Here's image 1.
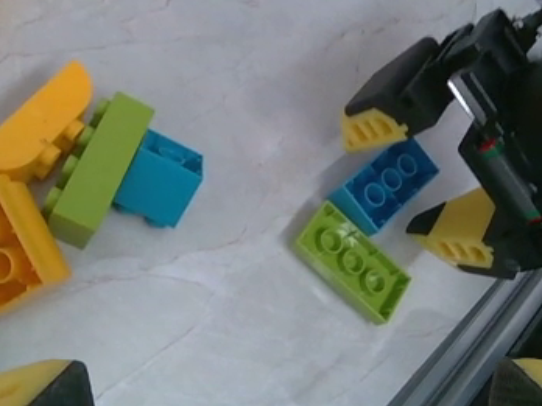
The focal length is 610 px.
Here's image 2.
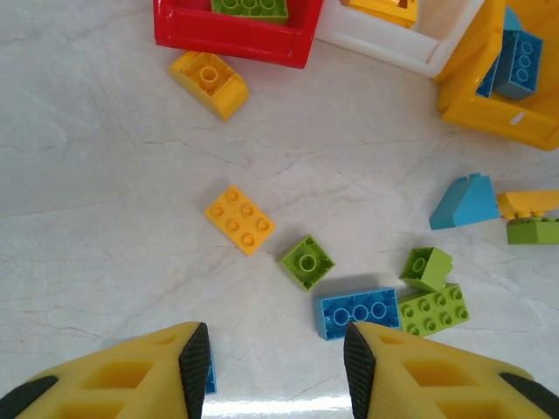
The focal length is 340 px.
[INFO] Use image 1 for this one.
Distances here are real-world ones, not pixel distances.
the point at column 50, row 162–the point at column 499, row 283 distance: 271 mm
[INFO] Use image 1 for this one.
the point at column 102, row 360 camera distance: 265 mm
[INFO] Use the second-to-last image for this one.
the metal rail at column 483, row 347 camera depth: 351 mm
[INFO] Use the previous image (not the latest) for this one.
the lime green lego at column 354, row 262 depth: 324 mm
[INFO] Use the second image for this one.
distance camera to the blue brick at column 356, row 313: 273 mm
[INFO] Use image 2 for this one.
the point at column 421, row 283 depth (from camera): 278 mm
